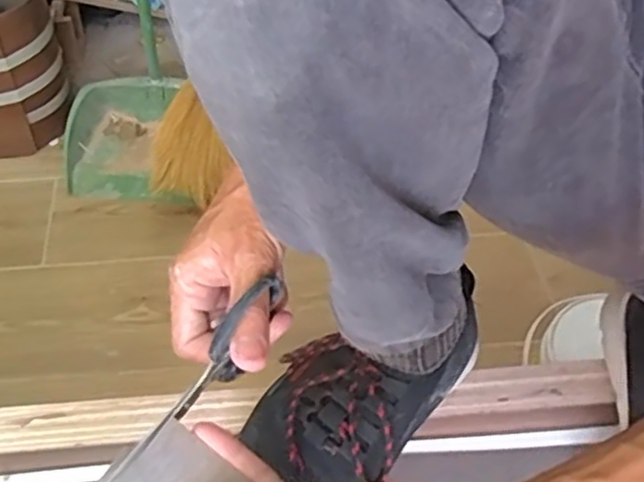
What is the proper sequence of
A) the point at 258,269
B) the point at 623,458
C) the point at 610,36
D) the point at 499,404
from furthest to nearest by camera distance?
the point at 499,404
the point at 258,269
the point at 623,458
the point at 610,36

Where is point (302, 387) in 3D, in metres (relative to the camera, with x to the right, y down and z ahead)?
(-0.015, 0.099, 0.458)

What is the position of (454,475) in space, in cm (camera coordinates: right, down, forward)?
(10.0, 18.1, 54.5)

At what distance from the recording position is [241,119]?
8.56 inches

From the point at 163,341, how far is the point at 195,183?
26.4 cm

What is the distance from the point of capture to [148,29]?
1.164 meters

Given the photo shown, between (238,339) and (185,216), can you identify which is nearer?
(238,339)

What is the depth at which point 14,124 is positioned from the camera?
3.847 feet

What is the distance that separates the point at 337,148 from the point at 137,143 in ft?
3.751

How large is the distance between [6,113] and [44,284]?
13.25 inches

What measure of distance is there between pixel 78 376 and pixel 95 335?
0.072 metres

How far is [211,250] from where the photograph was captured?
14.52 inches

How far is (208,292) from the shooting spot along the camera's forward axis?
378 mm

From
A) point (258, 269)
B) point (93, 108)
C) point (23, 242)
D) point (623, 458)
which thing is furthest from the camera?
point (93, 108)

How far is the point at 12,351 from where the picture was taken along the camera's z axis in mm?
995

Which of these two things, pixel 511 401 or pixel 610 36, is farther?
pixel 511 401

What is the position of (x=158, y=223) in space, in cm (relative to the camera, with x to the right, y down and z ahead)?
(-29.5, -3.2, 116.3)

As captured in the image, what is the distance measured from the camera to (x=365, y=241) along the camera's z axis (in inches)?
10.44

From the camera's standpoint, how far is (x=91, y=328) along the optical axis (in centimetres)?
103.0

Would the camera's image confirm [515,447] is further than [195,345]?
Yes

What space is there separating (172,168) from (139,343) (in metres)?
0.286

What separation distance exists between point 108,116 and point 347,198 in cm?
117.8

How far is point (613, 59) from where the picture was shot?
0.868 feet
